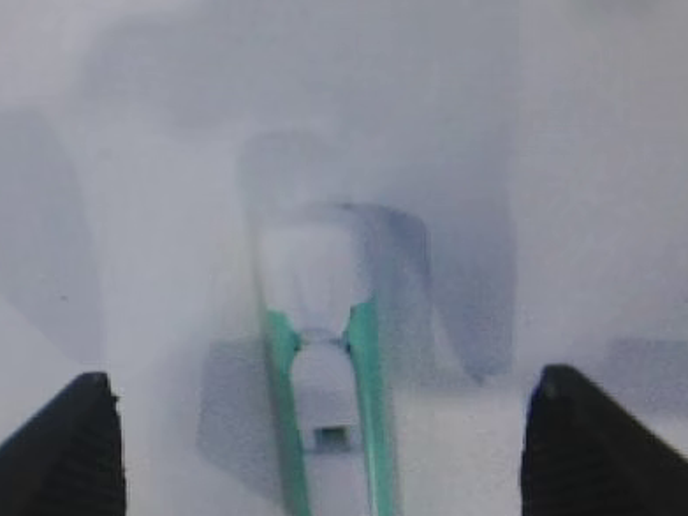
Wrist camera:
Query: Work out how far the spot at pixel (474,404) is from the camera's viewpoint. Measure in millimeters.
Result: 136mm
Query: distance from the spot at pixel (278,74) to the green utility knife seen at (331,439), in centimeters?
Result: 5cm
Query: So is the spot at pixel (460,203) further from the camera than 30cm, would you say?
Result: No
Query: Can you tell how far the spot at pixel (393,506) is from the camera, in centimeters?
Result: 14cm
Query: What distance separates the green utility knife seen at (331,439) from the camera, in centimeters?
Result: 13cm
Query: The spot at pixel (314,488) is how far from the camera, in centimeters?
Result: 13cm
